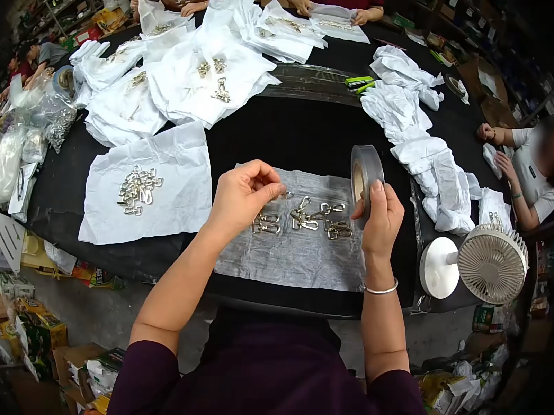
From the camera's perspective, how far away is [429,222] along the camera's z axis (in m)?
0.402

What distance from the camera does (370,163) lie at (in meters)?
0.285

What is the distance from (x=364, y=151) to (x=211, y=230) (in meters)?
0.247

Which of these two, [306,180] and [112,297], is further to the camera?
[112,297]

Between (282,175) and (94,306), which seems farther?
(94,306)

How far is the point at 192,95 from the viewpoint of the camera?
43.0 cm

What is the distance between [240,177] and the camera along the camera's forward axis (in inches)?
10.95

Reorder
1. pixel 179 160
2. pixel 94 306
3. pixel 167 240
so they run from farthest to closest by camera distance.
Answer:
pixel 94 306 → pixel 179 160 → pixel 167 240

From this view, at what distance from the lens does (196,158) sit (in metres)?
0.402

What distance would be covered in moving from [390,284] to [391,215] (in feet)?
0.367

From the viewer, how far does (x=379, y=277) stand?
278 millimetres

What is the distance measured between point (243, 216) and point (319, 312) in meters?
0.231

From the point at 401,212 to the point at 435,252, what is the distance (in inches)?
8.27

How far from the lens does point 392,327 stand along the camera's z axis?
0.272 metres

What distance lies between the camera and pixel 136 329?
0.229 m

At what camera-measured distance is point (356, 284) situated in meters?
0.351

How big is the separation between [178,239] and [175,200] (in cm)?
7.6

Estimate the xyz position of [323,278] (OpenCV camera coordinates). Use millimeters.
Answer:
(84, 125, 357)

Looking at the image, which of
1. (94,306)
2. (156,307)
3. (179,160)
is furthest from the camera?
(94,306)

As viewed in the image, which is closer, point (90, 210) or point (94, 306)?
point (90, 210)

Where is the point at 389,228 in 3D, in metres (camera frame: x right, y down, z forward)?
(0.154, 0.029, 0.260)

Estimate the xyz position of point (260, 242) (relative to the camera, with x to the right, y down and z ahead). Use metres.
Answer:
(-0.028, 0.061, 0.370)

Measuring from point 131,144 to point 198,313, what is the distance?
36.11 inches
